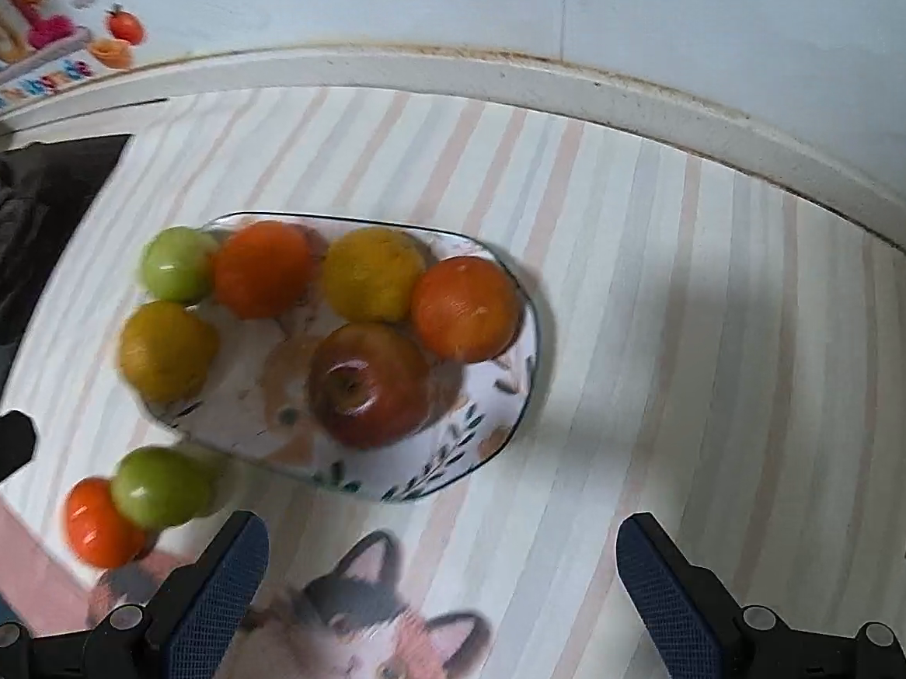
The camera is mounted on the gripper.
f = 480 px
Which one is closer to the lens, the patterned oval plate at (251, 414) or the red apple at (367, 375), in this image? red apple
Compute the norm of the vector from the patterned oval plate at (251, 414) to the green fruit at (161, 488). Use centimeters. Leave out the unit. 7.3
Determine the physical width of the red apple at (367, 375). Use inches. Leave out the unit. 2.3
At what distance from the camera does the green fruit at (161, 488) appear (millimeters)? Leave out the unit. 239
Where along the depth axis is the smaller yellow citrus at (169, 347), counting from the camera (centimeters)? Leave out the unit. 24.8
